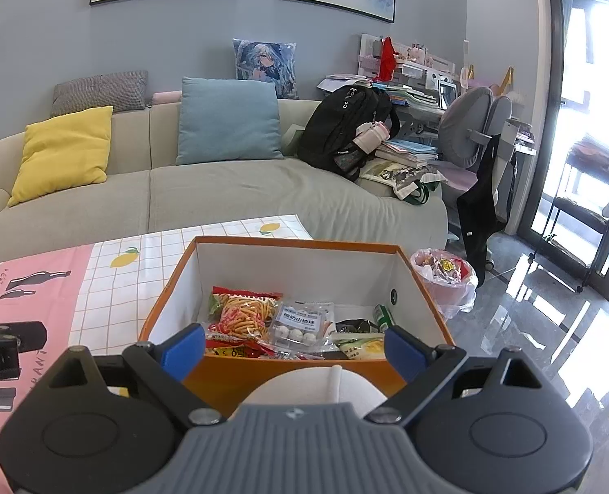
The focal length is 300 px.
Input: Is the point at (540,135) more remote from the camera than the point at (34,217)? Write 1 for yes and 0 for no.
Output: 1
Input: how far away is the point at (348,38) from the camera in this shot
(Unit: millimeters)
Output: about 1465 mm
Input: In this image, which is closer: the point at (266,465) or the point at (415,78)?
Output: the point at (266,465)
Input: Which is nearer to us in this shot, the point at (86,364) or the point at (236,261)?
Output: the point at (86,364)
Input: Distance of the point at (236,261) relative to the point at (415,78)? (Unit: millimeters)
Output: about 1676 mm
